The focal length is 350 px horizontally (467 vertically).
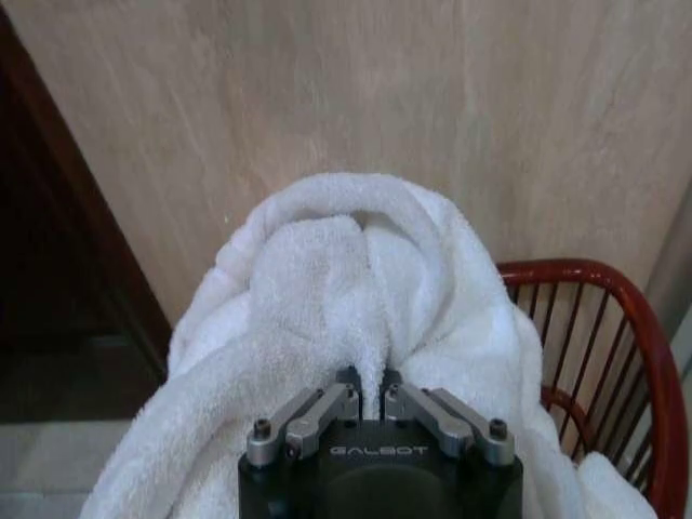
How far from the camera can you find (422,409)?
0.147 metres

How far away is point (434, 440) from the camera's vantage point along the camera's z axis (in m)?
0.133

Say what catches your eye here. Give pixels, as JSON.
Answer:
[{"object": "towel", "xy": [346, 269]}]
